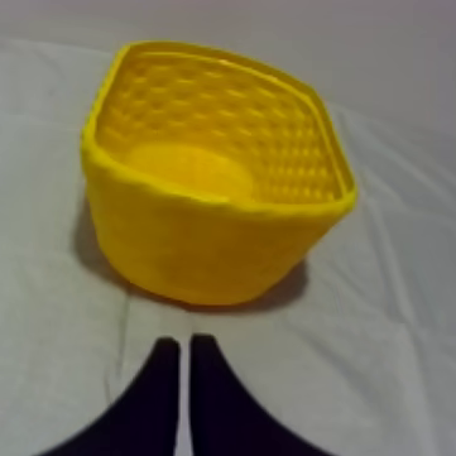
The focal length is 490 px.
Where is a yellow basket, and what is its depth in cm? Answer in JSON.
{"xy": [196, 240], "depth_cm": 28.9}
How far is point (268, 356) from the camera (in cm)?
33.1
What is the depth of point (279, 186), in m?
0.427
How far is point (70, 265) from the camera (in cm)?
34.4
